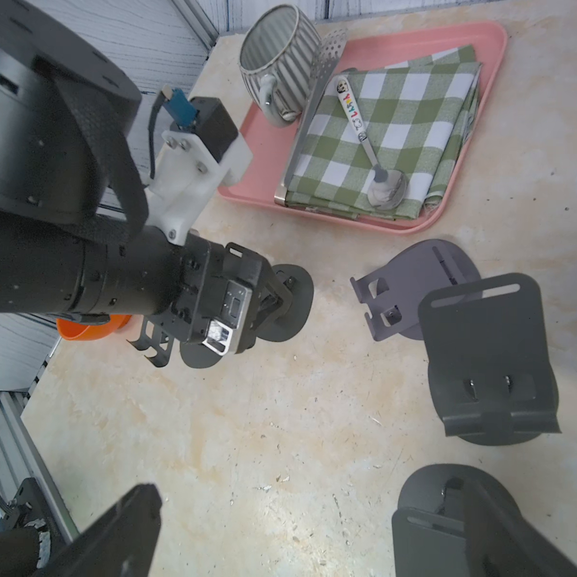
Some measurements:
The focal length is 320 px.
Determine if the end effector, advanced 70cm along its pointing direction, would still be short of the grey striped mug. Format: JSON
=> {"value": false}
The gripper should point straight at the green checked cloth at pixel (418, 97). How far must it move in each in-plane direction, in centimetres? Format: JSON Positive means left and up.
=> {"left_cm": -10.4, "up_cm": 11.8}
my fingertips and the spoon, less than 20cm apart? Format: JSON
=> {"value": false}
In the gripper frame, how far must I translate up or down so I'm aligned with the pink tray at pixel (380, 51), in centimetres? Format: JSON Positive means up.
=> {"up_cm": 16.8}
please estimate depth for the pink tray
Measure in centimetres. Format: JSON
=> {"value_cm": 38.0}
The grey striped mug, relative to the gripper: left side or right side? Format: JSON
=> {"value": "left"}
